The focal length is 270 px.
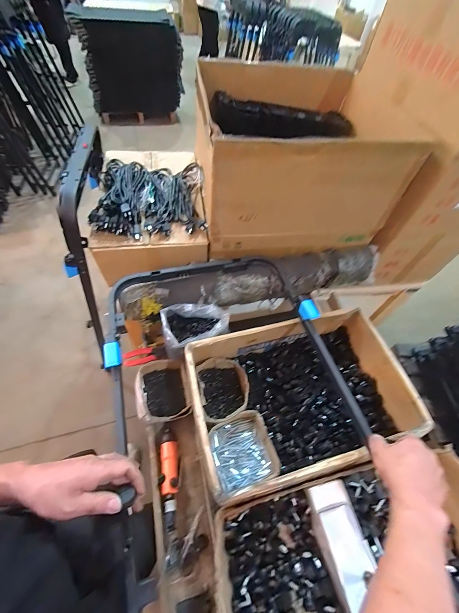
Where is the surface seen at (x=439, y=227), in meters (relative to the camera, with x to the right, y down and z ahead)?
(0.667, -0.252, 0.849)

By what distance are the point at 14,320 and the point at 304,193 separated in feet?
5.892

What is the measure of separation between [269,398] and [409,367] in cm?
117.6

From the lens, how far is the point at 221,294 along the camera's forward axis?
794mm

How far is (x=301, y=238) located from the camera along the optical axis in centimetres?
84.8

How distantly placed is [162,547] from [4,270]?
2.124m

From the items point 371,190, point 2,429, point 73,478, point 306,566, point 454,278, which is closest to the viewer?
point 73,478

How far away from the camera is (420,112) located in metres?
0.700

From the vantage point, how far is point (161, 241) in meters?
0.798

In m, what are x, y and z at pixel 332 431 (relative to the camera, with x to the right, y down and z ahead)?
(0.265, 0.324, 0.690)

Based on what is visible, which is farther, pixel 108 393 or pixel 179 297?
pixel 108 393

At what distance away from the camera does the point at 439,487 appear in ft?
1.290

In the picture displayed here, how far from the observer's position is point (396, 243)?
0.902 metres

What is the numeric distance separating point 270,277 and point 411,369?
122.4 cm

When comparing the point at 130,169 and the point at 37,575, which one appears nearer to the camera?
the point at 37,575

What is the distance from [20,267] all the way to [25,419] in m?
1.131

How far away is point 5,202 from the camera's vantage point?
7.124ft

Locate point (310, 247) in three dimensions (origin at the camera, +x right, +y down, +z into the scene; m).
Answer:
(0.270, -0.199, 0.893)

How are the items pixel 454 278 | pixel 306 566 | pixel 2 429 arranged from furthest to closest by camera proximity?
pixel 454 278 → pixel 2 429 → pixel 306 566

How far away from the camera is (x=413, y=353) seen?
151.8 cm

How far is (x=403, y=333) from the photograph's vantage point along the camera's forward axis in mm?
2151

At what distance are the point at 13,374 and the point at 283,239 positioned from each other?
1.641 meters

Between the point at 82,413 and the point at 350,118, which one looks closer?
the point at 350,118
